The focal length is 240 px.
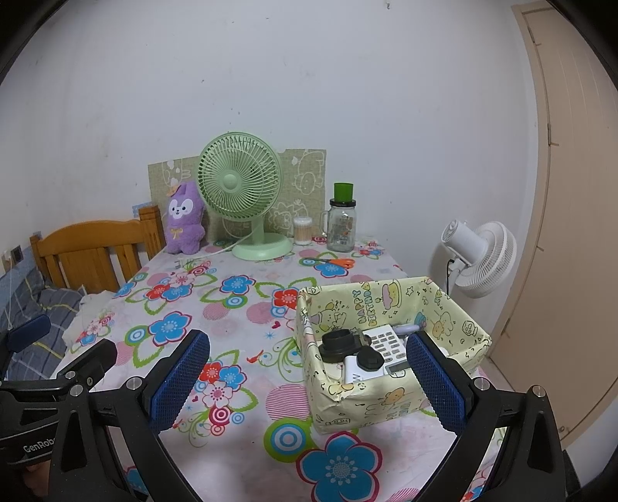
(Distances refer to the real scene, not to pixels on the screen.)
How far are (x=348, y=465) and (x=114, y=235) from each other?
954 millimetres

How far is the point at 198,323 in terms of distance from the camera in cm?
37.5

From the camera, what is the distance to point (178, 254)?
64.6 cm

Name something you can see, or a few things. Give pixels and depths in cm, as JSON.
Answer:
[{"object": "white keypad calculator", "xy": [386, 344], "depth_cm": 29.5}, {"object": "floral-cloth desk", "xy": [239, 309], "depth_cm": 41.6}]

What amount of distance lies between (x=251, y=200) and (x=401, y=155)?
514 millimetres

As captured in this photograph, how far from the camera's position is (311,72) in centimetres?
55.0

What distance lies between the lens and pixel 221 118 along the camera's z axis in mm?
593

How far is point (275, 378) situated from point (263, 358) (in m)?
0.04

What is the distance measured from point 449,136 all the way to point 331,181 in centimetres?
48.2

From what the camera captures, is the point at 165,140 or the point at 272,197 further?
the point at 165,140

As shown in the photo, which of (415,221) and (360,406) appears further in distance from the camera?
(415,221)

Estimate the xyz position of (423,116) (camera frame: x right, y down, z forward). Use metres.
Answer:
(0.395, -0.501, 0.621)

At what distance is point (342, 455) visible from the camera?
0.18 m

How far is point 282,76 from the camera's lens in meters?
0.55

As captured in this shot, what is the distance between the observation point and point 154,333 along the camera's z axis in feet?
1.12

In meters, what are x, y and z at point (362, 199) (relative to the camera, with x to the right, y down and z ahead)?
(0.180, -0.211, 0.741)

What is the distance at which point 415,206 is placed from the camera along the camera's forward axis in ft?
2.49

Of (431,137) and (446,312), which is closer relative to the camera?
(446,312)
